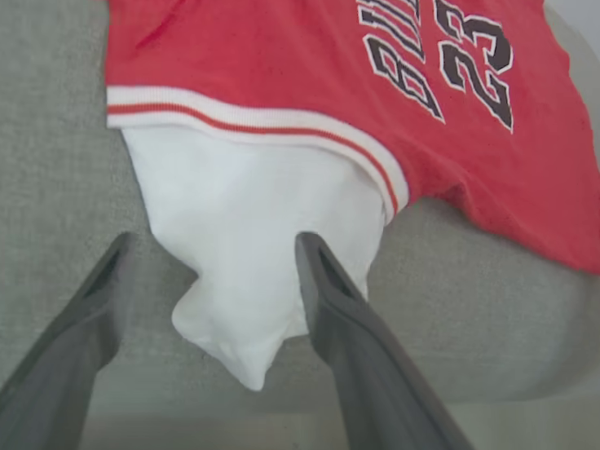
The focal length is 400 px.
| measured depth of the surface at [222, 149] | 0.154 m |
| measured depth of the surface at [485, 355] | 0.286 m |
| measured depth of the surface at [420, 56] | 0.255 m |
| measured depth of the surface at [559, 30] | 0.512 m |
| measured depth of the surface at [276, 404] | 0.192 m |
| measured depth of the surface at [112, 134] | 0.138 m |
